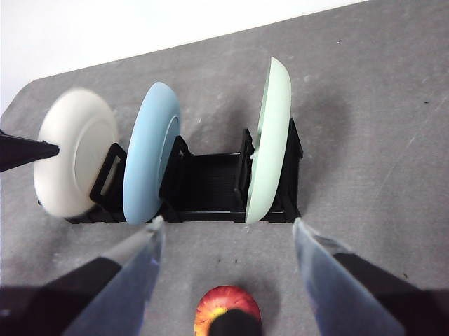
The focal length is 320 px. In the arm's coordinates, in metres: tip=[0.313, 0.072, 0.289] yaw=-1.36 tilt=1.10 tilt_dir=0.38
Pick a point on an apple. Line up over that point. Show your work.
Apple: pixel (226, 306)
Where the gripper would land: below the picture
Offset right in the picture ≈ -0.072 m
Offset up in the picture ≈ 0.034 m
Picture right, in the arm's axes = (cos(yaw), sin(yaw)) = (cos(-1.36), sin(-1.36)) = (0.209, -0.978)
Picture up, in the arm's axes = (-sin(yaw), cos(yaw)) = (0.978, 0.209)
Move = offset right * picture right + offset up * picture up = -0.072 * (0.209, -0.978) + 0.034 * (0.978, 0.209) = (0.018, 0.078) m
Goal = tip + move = (0.313, 0.072) + (0.018, 0.078) = (0.331, 0.150) m
Distance to move = sqrt(0.018^2 + 0.078^2) = 0.080 m
Lined up to begin with (within 0.02 m)? 0.080 >= 0.02, so no
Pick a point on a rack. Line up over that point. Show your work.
Rack: pixel (207, 185)
Where the gripper would land: below the picture
Offset right in the picture ≈ -0.121 m
Offset up in the picture ≈ 0.232 m
Picture right, in the arm's axes = (cos(yaw), sin(yaw)) = (cos(-1.36), sin(-1.36)) = (0.209, -0.978)
Picture up, in the arm's axes = (-sin(yaw), cos(yaw)) = (0.978, 0.209)
Move = offset right * picture right + offset up * picture up = -0.121 * (0.209, -0.978) + 0.232 * (0.978, 0.209) = (0.202, 0.167) m
Goal = tip + move = (0.313, 0.072) + (0.202, 0.167) = (0.515, 0.239) m
Distance to move = sqrt(0.202^2 + 0.167^2) = 0.262 m
Lined up to begin with (within 0.02 m)? 0.262 >= 0.02, so no
